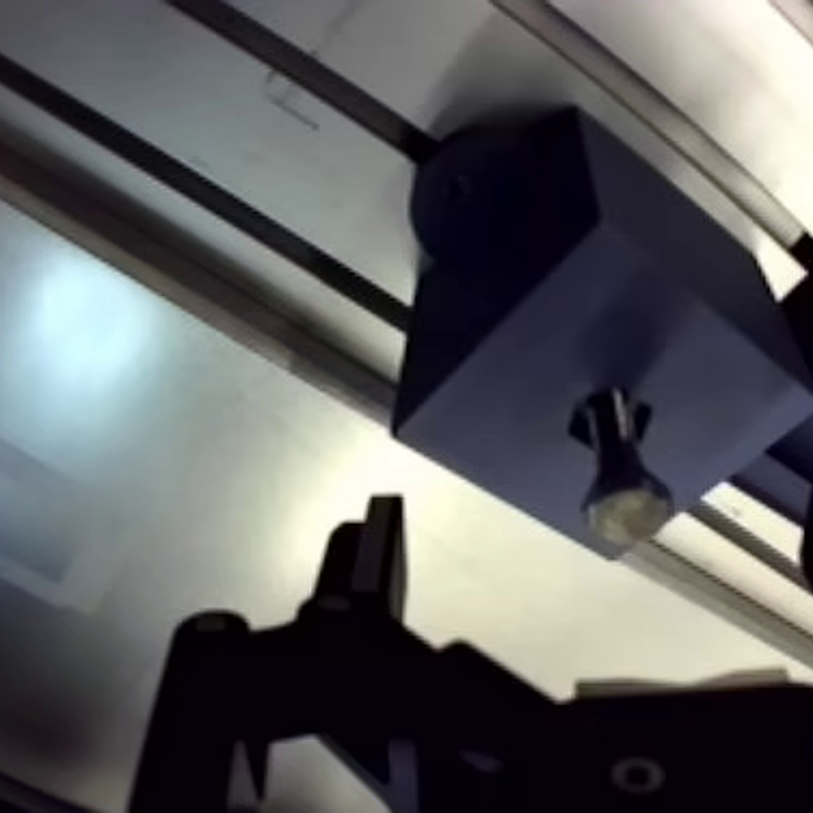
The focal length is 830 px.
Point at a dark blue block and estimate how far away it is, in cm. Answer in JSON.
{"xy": [600, 325], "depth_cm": 17.5}
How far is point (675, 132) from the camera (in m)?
0.221
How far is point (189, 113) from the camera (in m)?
0.215
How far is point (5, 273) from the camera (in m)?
0.236
